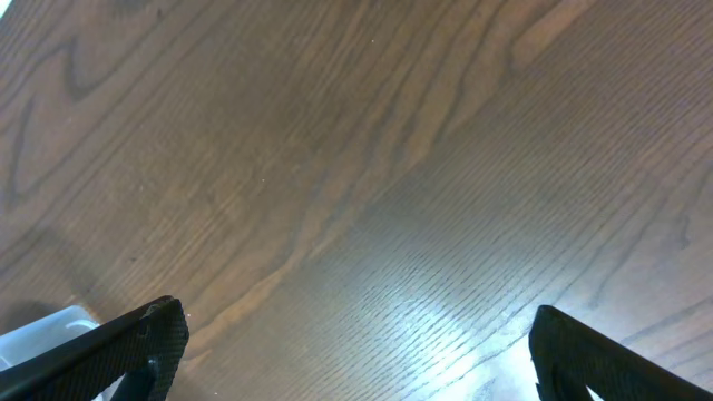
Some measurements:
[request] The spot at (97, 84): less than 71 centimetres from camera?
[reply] Yes
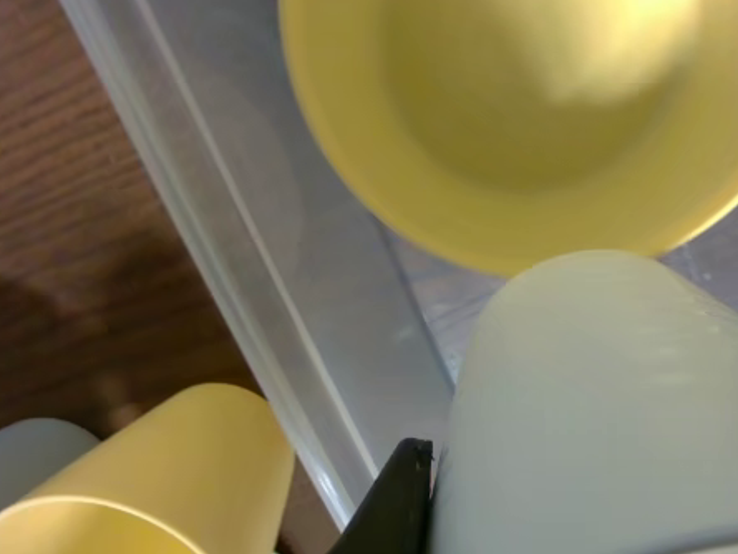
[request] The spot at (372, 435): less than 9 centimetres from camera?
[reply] No
